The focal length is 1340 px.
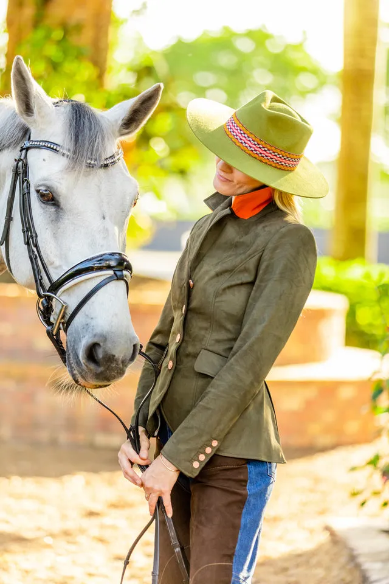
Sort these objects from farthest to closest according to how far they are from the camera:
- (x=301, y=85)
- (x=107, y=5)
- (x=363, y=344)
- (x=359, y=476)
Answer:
(x=301, y=85), (x=363, y=344), (x=107, y=5), (x=359, y=476)

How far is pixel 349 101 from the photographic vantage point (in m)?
20.3

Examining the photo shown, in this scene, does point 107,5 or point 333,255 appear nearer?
point 107,5

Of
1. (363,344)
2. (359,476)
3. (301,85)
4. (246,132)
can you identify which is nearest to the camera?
(246,132)

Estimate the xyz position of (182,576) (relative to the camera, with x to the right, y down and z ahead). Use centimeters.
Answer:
(-4, 90, 424)

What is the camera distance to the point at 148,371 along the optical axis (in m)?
4.69

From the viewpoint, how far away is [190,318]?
13.8 ft

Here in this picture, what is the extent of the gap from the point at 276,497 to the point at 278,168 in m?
6.58

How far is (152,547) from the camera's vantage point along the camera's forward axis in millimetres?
8258

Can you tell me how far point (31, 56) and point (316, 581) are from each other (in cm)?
746

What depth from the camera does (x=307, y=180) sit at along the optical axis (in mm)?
4105

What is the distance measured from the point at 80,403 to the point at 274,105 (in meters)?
8.06

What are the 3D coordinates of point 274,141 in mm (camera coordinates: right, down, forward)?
(237, -445, 3965)

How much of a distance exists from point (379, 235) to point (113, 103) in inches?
2033

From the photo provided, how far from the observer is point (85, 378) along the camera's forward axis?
4172mm

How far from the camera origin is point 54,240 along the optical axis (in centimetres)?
444

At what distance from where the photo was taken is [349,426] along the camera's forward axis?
12.5 metres

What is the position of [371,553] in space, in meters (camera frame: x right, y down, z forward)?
(0.95, 1.40, 7.18)

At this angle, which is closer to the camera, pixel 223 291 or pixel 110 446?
pixel 223 291

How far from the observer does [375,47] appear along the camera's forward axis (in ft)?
65.2

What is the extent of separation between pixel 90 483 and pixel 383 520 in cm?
285

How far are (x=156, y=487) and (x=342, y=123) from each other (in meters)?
17.2

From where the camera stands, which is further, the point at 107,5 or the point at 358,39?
the point at 358,39
